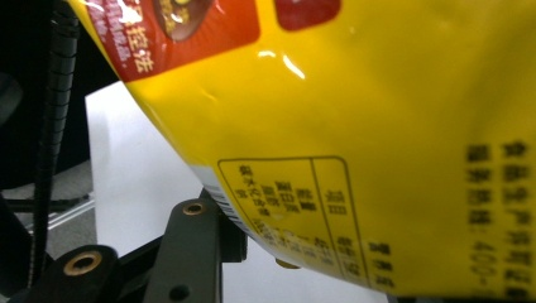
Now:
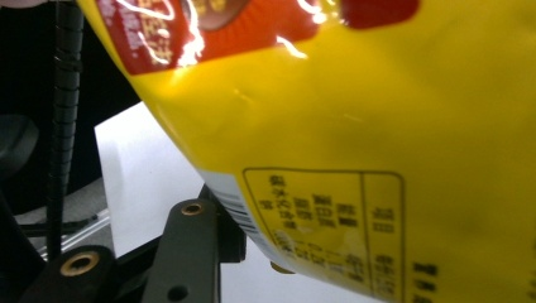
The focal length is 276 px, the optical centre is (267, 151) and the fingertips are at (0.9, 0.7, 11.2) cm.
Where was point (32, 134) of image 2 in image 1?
[15, 93]
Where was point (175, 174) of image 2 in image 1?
[164, 148]
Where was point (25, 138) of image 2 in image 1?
[9, 94]
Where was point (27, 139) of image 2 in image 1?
[10, 96]
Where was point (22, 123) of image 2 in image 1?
[6, 80]
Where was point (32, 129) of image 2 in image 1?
[15, 89]
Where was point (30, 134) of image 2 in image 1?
[13, 93]
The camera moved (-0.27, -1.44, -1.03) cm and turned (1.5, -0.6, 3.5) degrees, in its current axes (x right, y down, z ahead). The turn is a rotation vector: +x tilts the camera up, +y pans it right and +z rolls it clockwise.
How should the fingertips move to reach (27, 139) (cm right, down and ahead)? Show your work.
Same point in image 1: (10, 96)
Lens distortion: small
Corrected for the turn = (10, 96) rotated by (-1.5, 0.6, -3.5) degrees = (14, 119)
Parallax in y = 119 - 139 = -20 px
Pixels from centre = 119 - 151 = -32 px
Depth = (focal length * move down - pixels from centre * move ahead) / parallax = (276 * (-1.44) - (-32) * (-1.03)) / (-20) = (-397.44 - 32.96) / (-20) = -430.4 / (-20) = 21.5 cm
Right of the camera ~ -19.0 cm
Down from the camera ~ -0.9 cm
From the fingertips = (right, down, depth) - fingertips = (-19.0, -0.9, 21.5) - (0.9, 0.7, 11.2) = (-19.9, -1.6, 10.3) cm
Is that point where the fingertips would close? no
